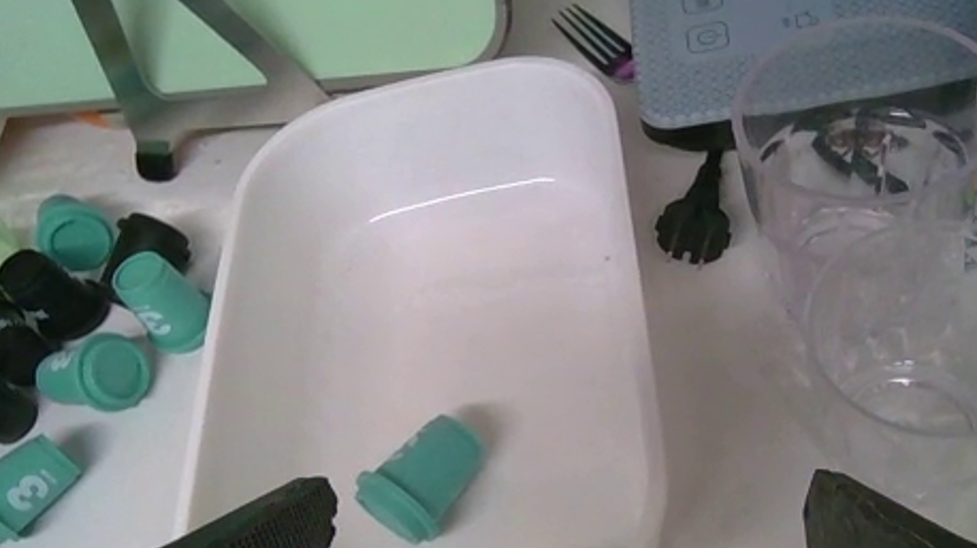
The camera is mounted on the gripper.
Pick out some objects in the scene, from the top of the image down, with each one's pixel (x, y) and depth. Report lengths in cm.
1. small green plastic cup: [71, 231]; 42.5 cm
2. small black plastic cup: [137, 233]; 40.2 cm
3. small green plastic cup: [173, 312]; 38.1 cm
4. small green plastic cup: [105, 372]; 37.2 cm
5. small green plastic cup: [412, 493]; 29.9 cm

